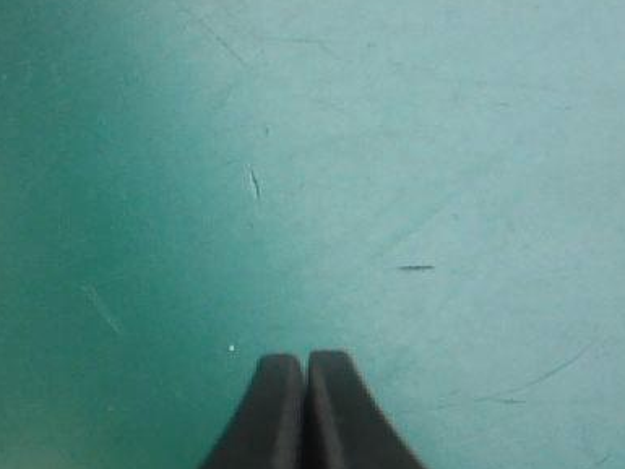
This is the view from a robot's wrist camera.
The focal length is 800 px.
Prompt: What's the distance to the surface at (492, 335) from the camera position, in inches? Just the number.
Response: 8.3

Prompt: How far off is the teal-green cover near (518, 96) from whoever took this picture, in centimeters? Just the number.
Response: 22.7

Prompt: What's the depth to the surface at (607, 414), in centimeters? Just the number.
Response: 20.4

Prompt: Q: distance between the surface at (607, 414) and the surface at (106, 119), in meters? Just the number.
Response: 0.157

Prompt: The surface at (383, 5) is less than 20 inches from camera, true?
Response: Yep

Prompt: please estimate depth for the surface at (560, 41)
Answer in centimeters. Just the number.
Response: 23.1

